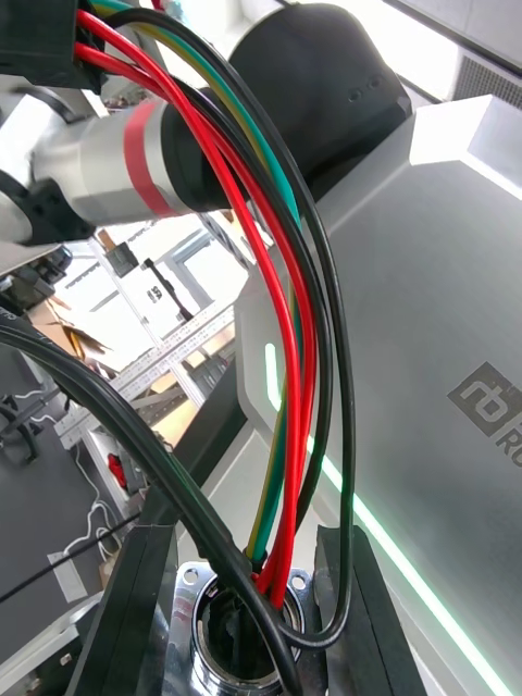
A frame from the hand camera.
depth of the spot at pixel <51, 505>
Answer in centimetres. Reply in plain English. The range from the camera to the spot at pixel <51, 505> is 221.4 cm.
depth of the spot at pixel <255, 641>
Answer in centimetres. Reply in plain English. The range from the camera to the spot at pixel <255, 641> is 8.2 cm.
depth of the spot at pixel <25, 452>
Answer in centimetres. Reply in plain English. The range from the camera to the spot at pixel <25, 452> is 219.4 cm.
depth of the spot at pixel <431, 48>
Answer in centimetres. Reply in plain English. The range from the camera to the spot at pixel <431, 48> is 220.8 cm.
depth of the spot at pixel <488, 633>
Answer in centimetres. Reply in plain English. The range from the camera to the spot at pixel <488, 633> is 12.4 cm.
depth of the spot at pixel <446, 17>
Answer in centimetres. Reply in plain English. The range from the camera to the spot at pixel <446, 17> is 203.1 cm.
